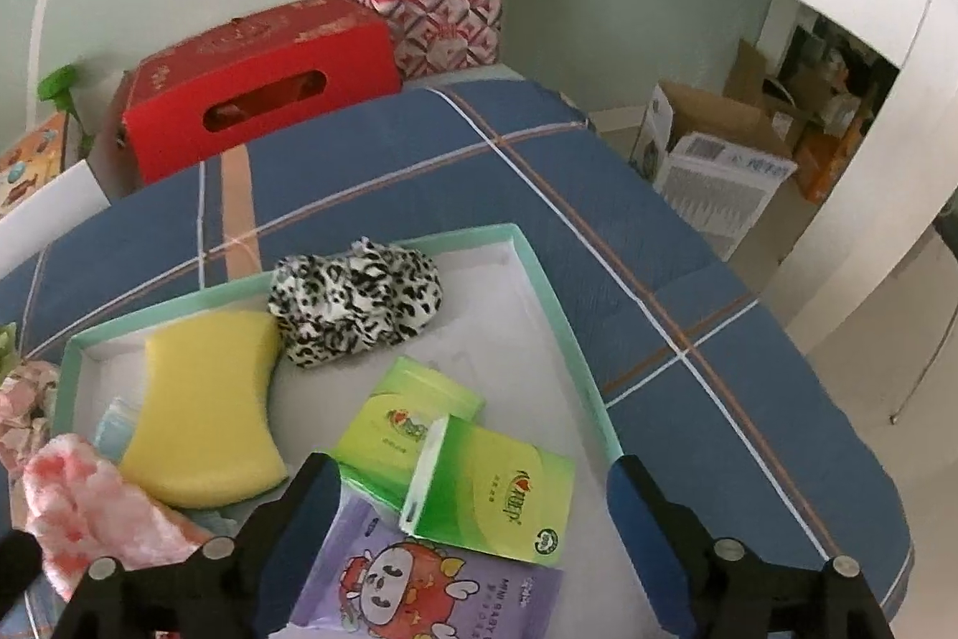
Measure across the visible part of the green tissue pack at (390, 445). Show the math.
Physical span ~ 6.2 cm
Edge pixels: (358, 489), (445, 375)
Apparent span = sqrt((445 - 358)**2 + (489 - 375)**2) = 143 px
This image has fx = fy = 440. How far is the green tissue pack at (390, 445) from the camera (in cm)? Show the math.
Depth = focal length * physical span / apparent span = 440 * 6.2 / 143 = 19.1 cm
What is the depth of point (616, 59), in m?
0.913
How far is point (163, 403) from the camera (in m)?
0.164
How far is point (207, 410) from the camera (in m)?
0.165
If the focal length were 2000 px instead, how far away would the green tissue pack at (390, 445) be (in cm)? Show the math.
Depth = focal length * physical span / apparent span = 2000 * 6.2 / 143 = 86.7 cm
